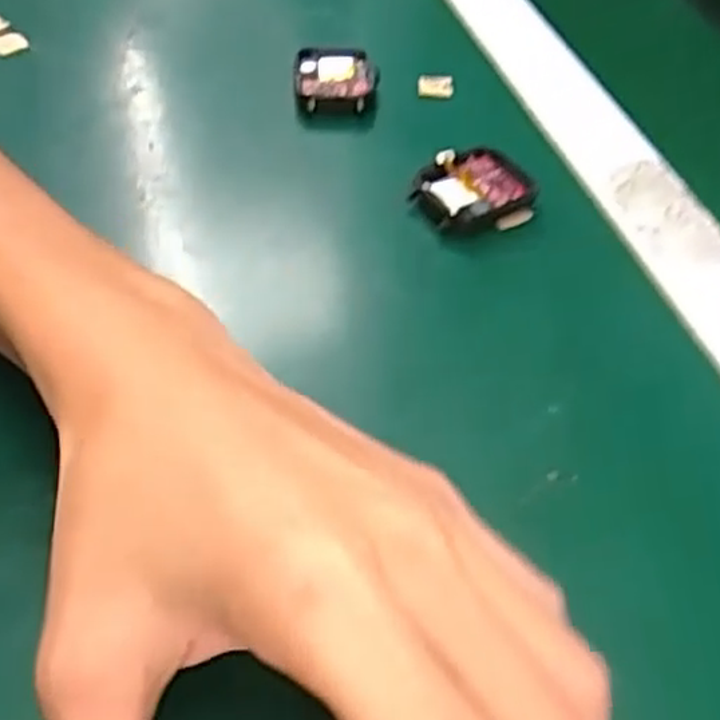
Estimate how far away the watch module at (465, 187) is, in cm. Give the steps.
Opposite edges: (410, 192), (536, 191)
Actual size ~ 5.2 cm
Apparent size = sqrt((536 - 410)**2 + (192 - 191)**2) = 126 px
Focal length ~ 890 px
Distance from the camera = focal length * actual size / apparent size = 890 * 5.2 / 126 = 36.7 cm
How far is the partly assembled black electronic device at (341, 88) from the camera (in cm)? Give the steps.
Opposite edges: (294, 83), (378, 83)
Actual size ~ 4.0 cm
Apparent size = 378 - 294 = 84 px
Distance from the camera = focal length * actual size / apparent size = 890 * 4.0 / 84 = 42.4 cm
